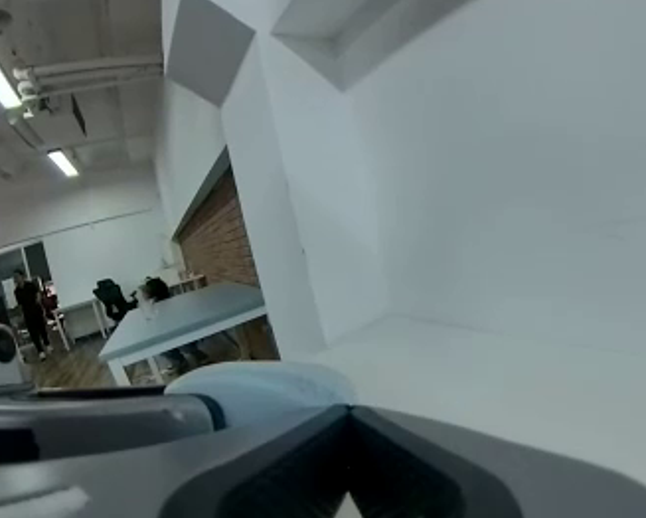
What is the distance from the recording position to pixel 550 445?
0.732ft

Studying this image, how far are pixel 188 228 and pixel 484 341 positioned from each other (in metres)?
3.471

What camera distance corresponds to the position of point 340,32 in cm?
60.5

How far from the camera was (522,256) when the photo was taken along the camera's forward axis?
0.406 metres

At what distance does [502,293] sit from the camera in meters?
0.449

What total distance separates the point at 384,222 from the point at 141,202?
5994 mm

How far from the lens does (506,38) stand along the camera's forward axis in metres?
0.327

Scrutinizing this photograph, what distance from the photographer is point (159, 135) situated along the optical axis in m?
3.265

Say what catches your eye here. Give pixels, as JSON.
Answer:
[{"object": "soap", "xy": [259, 392]}]

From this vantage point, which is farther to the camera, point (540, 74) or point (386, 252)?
point (386, 252)

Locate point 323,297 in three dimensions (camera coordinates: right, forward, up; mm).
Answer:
(0, 623, -81)

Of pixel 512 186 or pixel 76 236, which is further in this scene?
pixel 76 236

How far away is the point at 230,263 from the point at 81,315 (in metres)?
4.670

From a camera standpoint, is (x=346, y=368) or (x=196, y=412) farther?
(x=346, y=368)

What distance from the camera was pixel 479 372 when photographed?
1.271ft

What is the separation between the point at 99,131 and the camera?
11.891 feet

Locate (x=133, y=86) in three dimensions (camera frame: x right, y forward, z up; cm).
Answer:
(-225.0, 295.0, 200.1)

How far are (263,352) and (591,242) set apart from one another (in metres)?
1.953
